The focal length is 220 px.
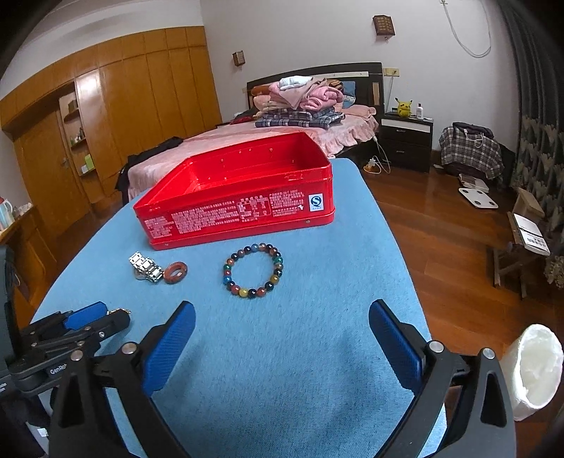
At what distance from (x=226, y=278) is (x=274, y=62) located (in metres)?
3.08

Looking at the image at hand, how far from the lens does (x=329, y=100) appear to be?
115.9 centimetres

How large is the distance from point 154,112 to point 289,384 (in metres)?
3.58

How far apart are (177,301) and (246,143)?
0.32m

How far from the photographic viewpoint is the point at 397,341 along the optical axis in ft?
0.24

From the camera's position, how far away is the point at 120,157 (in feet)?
7.38

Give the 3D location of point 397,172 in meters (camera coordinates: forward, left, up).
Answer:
(1.610, -0.993, 0.581)

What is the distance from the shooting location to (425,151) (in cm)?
144.0

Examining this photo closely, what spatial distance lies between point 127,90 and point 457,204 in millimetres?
3956

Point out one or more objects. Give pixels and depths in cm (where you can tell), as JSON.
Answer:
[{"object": "beaded bracelet", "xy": [253, 270]}, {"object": "red tin", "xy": [233, 197], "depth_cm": 21.8}]

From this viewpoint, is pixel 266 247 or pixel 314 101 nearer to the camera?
pixel 266 247

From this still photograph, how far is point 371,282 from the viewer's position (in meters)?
0.17

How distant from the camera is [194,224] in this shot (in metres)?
0.23

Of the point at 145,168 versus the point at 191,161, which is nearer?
the point at 191,161

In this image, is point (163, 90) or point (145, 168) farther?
point (163, 90)

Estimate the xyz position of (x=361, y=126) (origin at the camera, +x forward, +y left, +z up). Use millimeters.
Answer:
(1556, -670, 956)

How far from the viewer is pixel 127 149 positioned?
7.525 ft

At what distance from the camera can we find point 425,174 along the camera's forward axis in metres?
1.53
